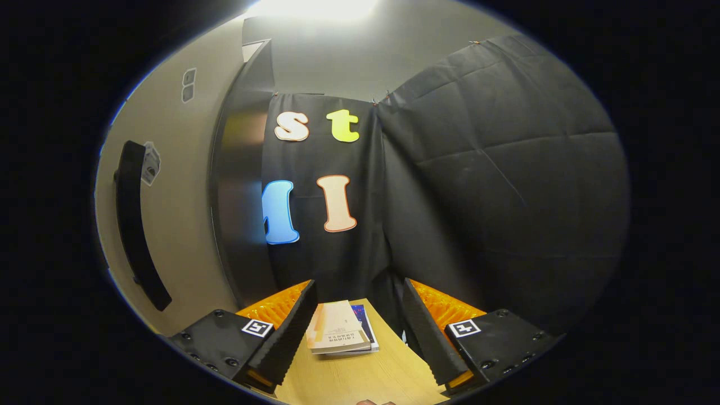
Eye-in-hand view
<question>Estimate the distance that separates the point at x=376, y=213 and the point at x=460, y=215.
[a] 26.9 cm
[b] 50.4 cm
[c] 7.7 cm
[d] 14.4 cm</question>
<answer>b</answer>
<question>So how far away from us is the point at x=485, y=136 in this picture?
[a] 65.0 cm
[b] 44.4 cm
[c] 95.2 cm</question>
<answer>b</answer>
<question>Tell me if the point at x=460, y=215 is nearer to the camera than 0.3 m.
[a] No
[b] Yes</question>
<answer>a</answer>
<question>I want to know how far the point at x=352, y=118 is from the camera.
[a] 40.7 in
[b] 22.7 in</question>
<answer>a</answer>
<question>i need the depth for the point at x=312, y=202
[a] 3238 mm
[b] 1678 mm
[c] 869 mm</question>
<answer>c</answer>
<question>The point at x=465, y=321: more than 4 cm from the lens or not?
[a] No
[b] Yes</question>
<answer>b</answer>
